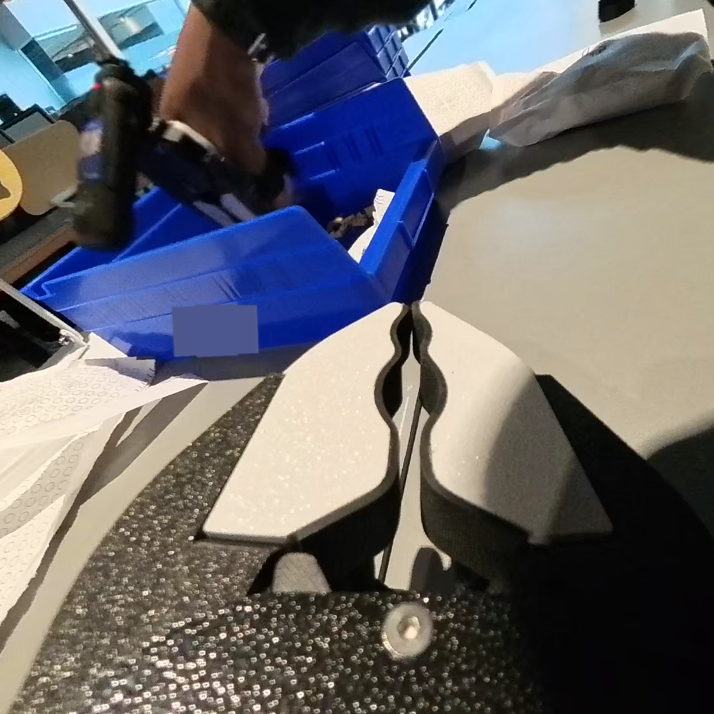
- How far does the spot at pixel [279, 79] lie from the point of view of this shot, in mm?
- ~585 millimeters
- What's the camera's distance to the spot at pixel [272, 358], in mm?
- ~328 millimeters
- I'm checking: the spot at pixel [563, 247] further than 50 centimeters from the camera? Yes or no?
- no
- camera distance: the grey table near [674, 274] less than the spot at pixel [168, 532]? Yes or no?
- no
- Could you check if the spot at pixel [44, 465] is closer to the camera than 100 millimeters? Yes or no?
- no
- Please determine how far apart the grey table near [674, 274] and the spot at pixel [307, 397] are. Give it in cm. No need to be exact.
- ~22 centimeters
